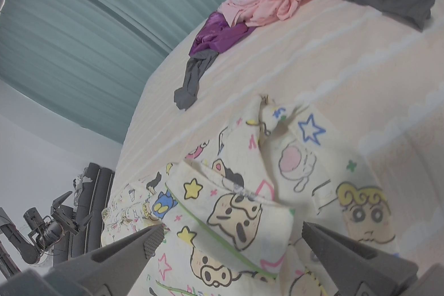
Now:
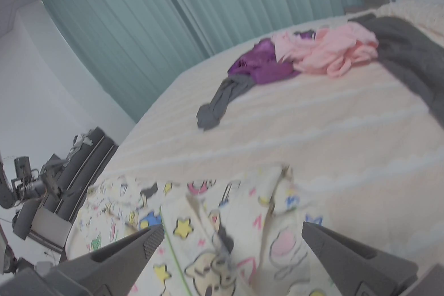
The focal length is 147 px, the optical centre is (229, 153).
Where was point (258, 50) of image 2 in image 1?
[209, 23]
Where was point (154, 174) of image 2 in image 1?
[154, 168]
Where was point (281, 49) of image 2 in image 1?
[229, 15]
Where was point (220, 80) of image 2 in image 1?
[185, 65]
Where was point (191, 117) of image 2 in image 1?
[171, 106]
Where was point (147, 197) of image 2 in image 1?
[154, 187]
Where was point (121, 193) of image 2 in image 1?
[131, 198]
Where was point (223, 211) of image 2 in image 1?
[222, 156]
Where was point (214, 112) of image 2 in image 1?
[188, 90]
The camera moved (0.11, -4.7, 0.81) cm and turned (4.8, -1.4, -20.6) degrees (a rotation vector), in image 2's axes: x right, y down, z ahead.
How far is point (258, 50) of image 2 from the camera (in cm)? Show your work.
In image 1: (209, 23)
Lens distortion: too large to triangulate
Depth ≈ 35.3 cm
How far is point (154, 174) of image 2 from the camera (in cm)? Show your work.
In image 1: (154, 168)
Lens distortion: too large to triangulate
Depth ≈ 28.5 cm
